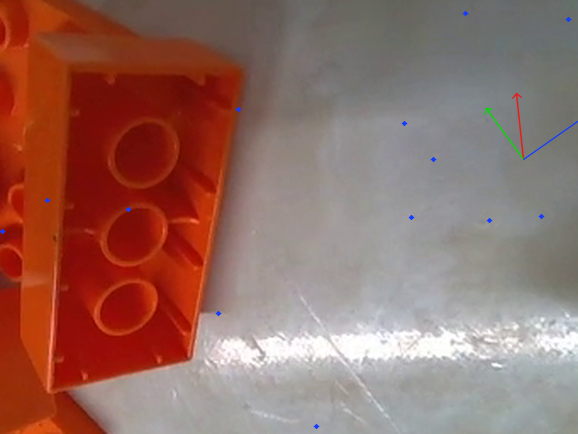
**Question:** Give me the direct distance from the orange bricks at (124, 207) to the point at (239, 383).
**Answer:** ~5.7 cm

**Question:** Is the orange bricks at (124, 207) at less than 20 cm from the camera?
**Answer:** Yep

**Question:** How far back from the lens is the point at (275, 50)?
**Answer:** ~12.3 cm

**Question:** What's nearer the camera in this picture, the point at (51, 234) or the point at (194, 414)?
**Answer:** The point at (51, 234)

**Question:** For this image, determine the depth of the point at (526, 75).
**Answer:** ~11.0 cm

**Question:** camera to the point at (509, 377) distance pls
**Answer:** ~12.8 cm

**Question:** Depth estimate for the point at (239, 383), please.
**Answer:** ~15.2 cm

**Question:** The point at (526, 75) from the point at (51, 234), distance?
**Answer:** ~8.2 cm

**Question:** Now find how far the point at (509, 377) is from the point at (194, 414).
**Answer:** ~7.5 cm

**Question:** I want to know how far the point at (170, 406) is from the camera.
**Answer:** ~16.3 cm

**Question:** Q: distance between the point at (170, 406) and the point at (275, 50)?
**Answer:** ~9.1 cm

